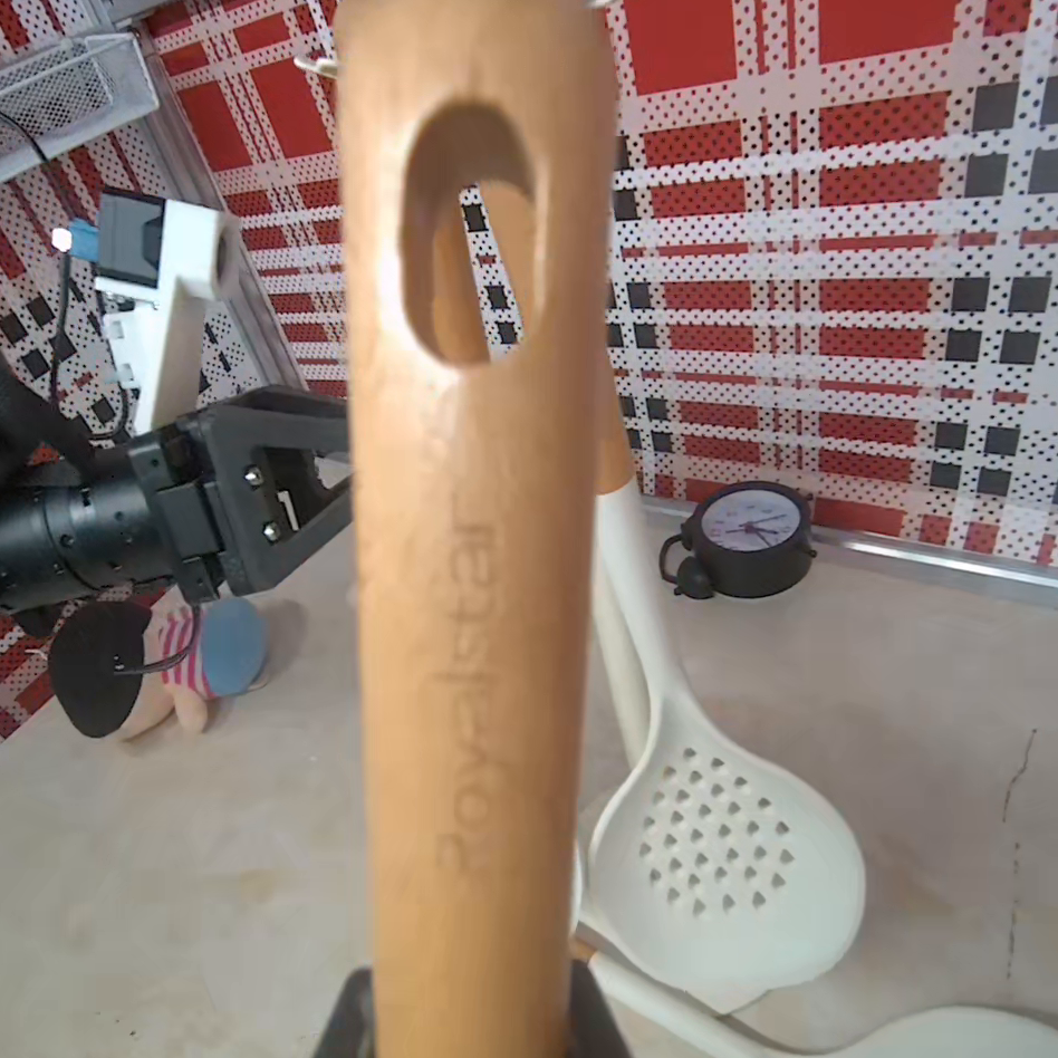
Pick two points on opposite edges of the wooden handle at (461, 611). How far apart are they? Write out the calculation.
Actual span: about 1.8 cm
Opposite edges: (361, 615), (585, 607)
Span in pixels = sqrt((585 - 361)^2 + (615 - 607)^2) = 224 px
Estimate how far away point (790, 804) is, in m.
0.307
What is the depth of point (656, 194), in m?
0.539
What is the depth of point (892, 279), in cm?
48.8
